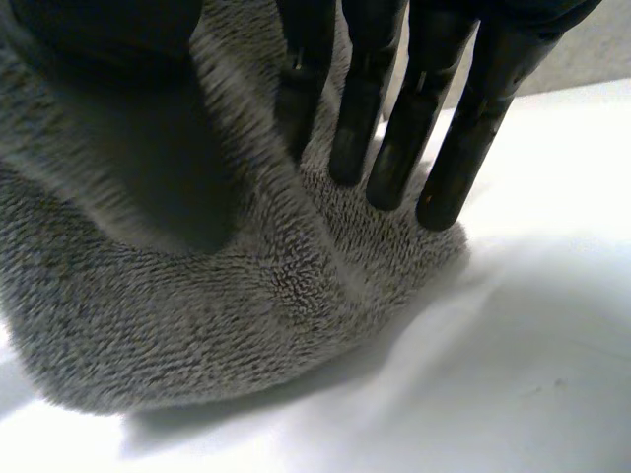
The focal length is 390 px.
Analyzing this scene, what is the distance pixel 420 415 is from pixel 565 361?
5.1 centimetres

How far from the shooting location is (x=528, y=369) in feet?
0.421

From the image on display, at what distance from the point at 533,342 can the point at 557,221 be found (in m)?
0.098

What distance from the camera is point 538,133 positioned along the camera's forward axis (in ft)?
1.225

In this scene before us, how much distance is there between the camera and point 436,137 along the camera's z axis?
509 millimetres

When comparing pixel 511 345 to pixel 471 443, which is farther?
pixel 511 345

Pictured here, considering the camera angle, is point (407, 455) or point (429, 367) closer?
point (407, 455)

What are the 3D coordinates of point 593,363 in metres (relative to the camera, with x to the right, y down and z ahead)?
(0.090, 0.041, 0.122)

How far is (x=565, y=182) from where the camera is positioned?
0.248m

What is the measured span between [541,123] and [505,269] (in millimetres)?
302

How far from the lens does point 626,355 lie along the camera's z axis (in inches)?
4.76

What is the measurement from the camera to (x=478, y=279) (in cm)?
18.0

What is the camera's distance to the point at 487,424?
118 millimetres

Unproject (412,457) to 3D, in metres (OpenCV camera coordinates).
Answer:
(0.030, 0.068, 0.116)

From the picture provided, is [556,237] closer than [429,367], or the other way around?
[429,367]

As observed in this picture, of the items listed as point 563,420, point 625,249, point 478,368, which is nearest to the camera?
point 563,420

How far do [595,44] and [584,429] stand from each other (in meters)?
0.610

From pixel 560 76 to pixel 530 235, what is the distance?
50.8 centimetres

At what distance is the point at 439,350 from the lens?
14.9 centimetres

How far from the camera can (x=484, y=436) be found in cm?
11.5

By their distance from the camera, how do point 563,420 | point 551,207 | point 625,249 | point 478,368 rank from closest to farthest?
1. point 563,420
2. point 478,368
3. point 625,249
4. point 551,207

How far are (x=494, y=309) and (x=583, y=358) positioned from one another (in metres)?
0.037

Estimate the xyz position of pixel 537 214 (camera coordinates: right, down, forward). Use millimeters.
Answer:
(129, -11, 220)
